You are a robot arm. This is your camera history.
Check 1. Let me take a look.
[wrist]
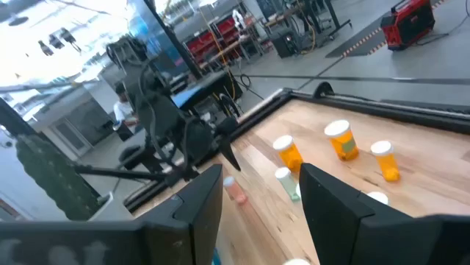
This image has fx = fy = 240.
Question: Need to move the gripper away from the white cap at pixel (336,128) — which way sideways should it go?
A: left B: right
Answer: A: left

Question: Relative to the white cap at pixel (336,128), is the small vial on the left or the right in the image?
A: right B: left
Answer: B: left

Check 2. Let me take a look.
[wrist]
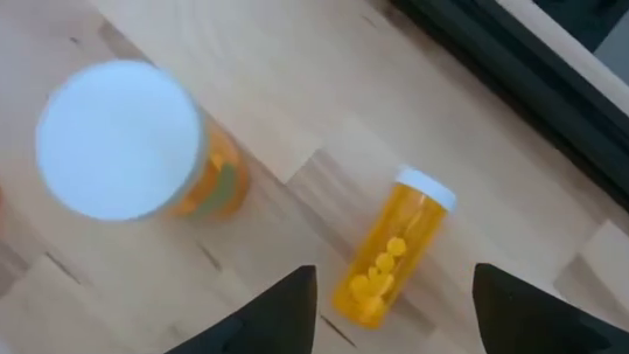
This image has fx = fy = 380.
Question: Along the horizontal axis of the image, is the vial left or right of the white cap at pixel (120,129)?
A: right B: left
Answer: A: right

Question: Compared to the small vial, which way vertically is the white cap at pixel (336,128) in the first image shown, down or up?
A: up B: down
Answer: A: up

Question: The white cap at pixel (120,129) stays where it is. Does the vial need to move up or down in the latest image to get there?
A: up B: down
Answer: A: up

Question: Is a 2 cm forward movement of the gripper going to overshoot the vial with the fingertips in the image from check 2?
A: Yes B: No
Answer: B: No

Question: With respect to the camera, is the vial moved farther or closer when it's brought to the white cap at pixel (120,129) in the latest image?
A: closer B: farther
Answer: A: closer

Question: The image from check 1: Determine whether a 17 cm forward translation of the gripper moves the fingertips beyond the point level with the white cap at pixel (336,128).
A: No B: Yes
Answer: A: No

